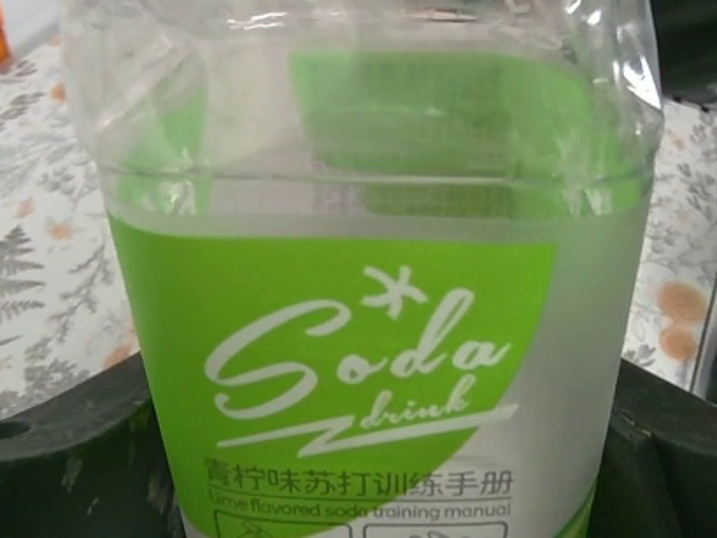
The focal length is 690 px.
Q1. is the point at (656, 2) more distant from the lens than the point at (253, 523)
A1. yes

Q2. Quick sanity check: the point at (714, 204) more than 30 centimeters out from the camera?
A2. yes

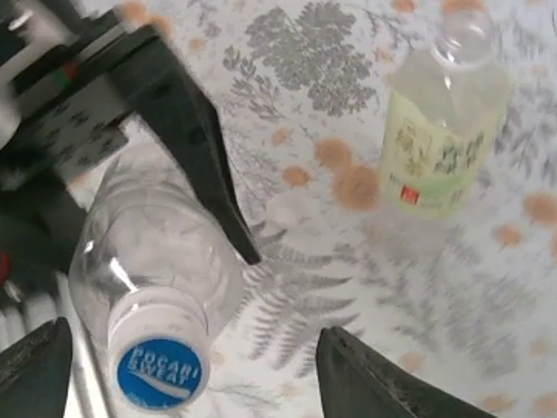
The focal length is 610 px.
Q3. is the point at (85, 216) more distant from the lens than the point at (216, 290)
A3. yes

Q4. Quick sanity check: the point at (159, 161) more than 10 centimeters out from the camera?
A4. yes

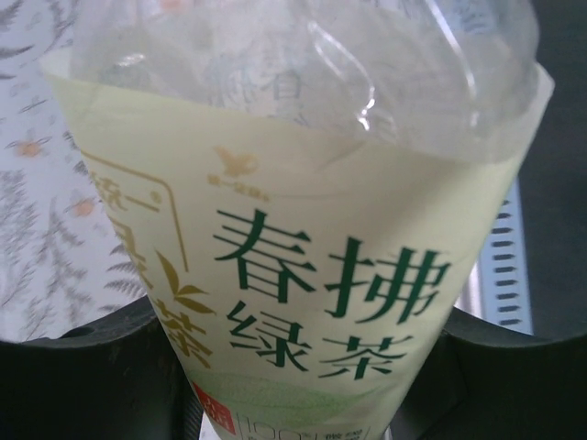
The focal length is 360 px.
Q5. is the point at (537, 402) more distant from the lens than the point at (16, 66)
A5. no

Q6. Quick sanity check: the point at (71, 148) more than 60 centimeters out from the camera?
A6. no

